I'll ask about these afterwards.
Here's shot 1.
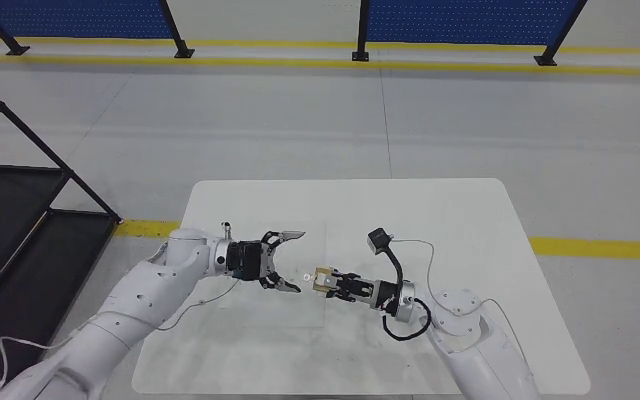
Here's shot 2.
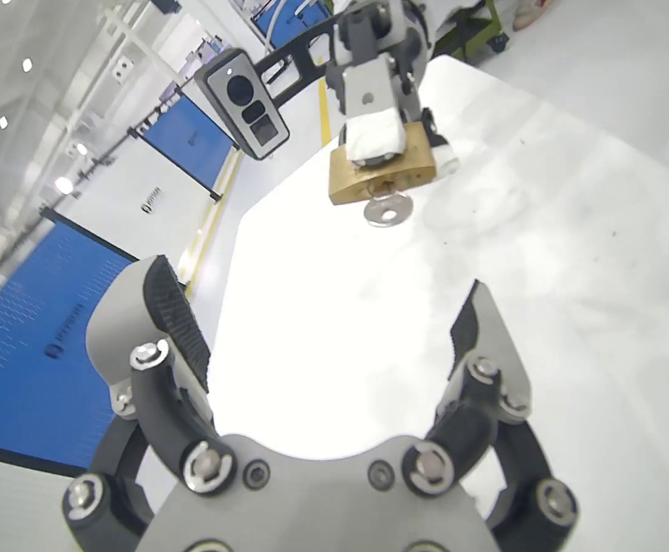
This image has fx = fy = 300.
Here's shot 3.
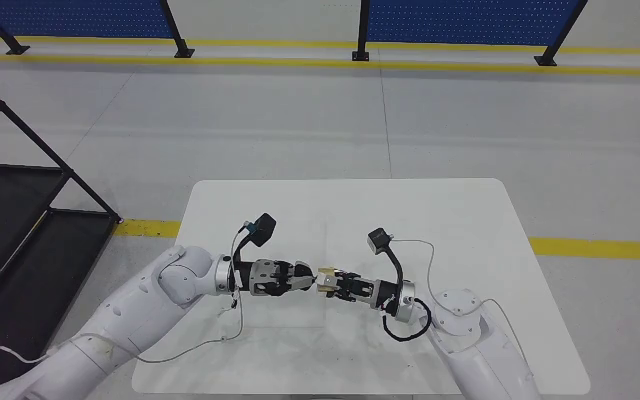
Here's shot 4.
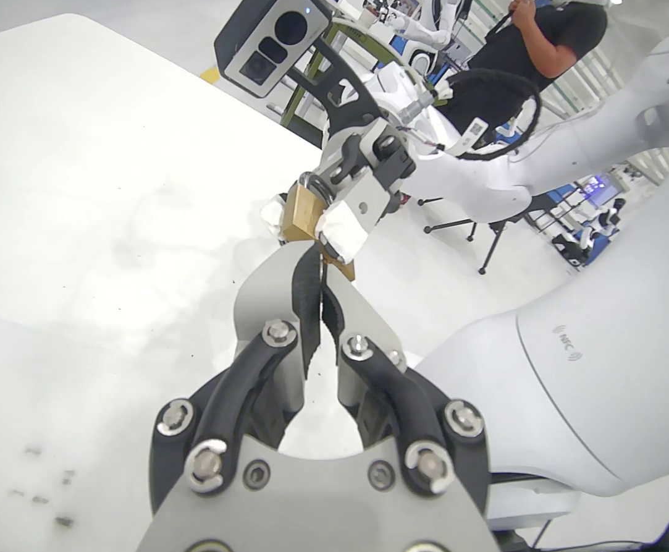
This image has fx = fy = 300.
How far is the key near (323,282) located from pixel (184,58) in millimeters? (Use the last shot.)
2616 millimetres
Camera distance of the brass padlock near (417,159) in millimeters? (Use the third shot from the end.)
114 millimetres
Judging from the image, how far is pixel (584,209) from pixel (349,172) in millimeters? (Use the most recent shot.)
5847 millimetres
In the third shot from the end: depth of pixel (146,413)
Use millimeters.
63 millimetres
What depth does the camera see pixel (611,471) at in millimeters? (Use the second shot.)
158 millimetres
